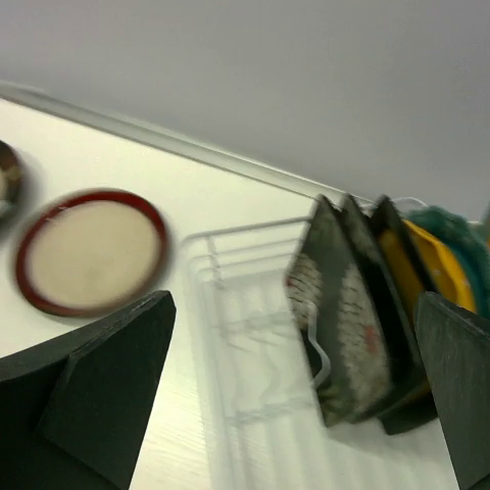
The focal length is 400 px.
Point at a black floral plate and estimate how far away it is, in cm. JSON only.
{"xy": [328, 293], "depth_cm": 41.8}
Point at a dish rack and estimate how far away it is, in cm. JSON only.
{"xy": [268, 441], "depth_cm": 45.1}
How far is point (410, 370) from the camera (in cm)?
31.0
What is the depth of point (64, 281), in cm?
52.5
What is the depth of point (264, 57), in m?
0.505
